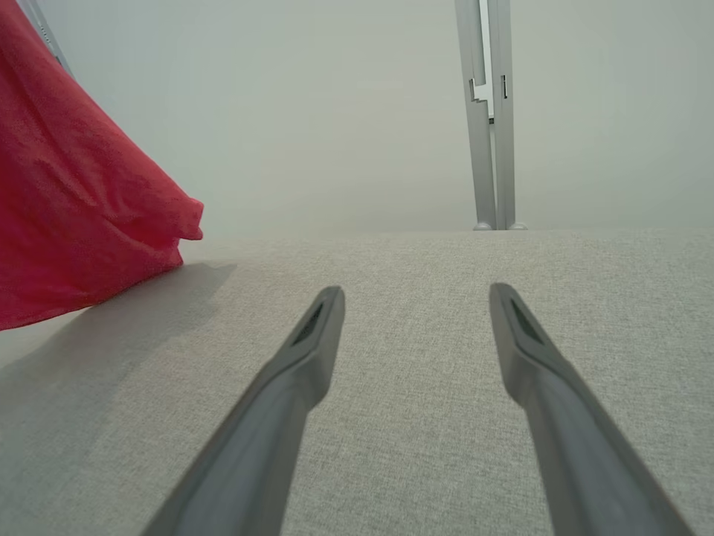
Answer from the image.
Question: how far away is pixel 353,370 from pixel 502,91
Use metres.
Answer: 0.536 meters

Question: Tell me: pixel 657,251 or pixel 224,450, which is nearer the camera?
Answer: pixel 224,450

Question: Quick one: depth of pixel 590,187? Use metres.
Answer: 0.585 meters

Question: how far apart pixel 224,450 and pixel 594,242
Use metres.
Answer: 0.376 meters

Question: Need the farther of pixel 114,395 and pixel 502,91 from the camera.
Answer: pixel 502,91

Question: What's the depth of pixel 594,242 in this frame? Use metres.
Answer: 0.334 meters

